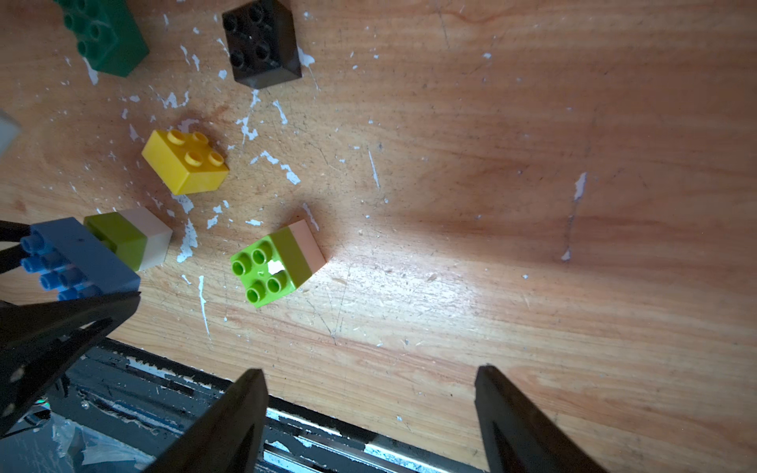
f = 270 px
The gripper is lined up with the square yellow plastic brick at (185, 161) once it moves 11 cm left and 5 cm up.
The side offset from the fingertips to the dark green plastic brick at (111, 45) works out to 17 cm left.
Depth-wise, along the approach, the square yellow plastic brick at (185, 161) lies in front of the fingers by 9 cm.
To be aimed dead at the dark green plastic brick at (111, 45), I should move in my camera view up.
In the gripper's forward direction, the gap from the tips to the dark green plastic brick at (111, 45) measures 13 cm.
